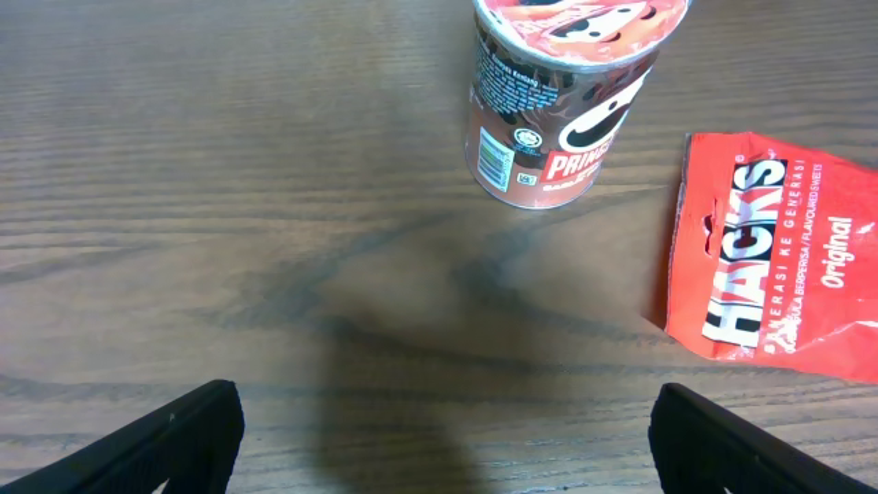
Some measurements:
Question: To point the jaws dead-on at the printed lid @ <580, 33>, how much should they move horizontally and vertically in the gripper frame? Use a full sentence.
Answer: Aligning the claw with the printed lid @ <580, 33> in the gripper's own frame takes 4.1 cm to the right and 7.1 cm up.

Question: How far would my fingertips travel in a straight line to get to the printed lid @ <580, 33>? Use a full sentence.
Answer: The distance from the fingertips to the printed lid @ <580, 33> is 11.0 cm.

